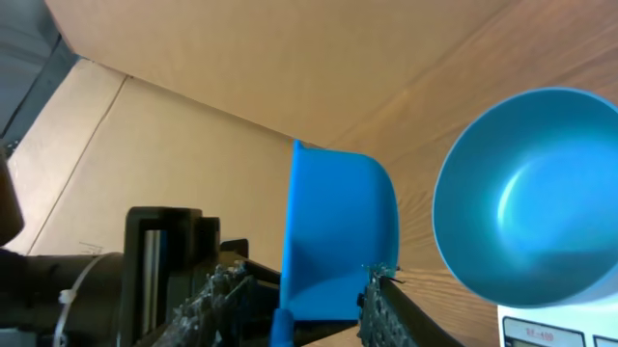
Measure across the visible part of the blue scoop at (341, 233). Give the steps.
Real size ≈ 7.3 cm
Edges: (331, 320), (352, 152)
Size in pixels = √((352 - 331)² + (320 - 152)²) = 169 px
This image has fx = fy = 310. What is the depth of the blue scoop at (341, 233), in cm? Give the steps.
Depth = focal length × real size / size in pixels = 310 × 7.3 / 169 = 13.4 cm
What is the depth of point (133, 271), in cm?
12.1
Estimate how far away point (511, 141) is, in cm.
29.1
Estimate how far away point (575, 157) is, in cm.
26.1
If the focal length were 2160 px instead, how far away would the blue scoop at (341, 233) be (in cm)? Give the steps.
Depth = focal length × real size / size in pixels = 2160 × 7.3 / 169 = 93.3 cm
